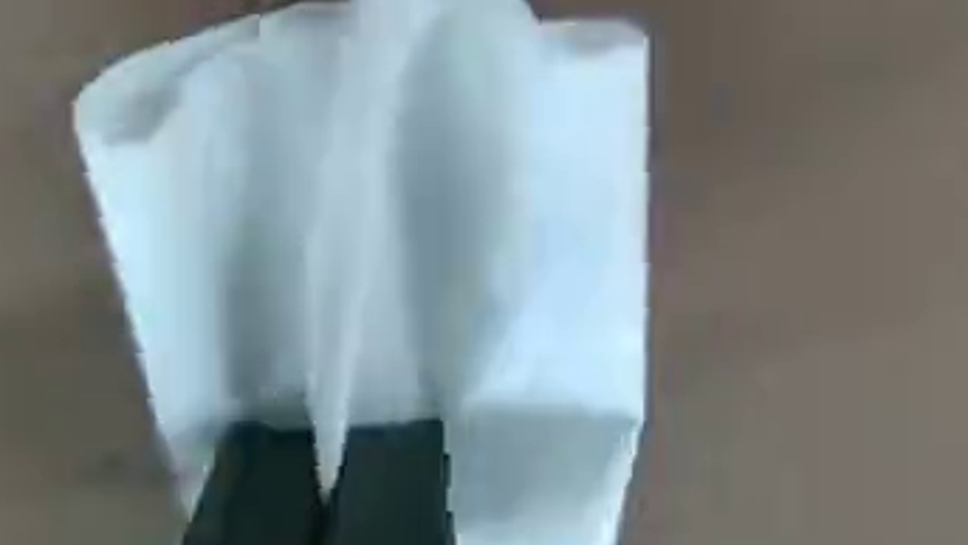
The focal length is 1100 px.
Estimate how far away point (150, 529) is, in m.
0.174
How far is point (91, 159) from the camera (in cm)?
14.1
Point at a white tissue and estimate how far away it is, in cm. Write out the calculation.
Pixel: (373, 199)
Edge pixels: (123, 288), (645, 293)
Size in pixels = sqrt((645 - 123)**2 + (293 - 288)**2) = 522 px
Actual size ~ 7.1 cm
Depth = focal length * actual size / size in pixels = 1100 * 7.1 / 522 = 15.0 cm
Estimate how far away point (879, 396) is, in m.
0.181
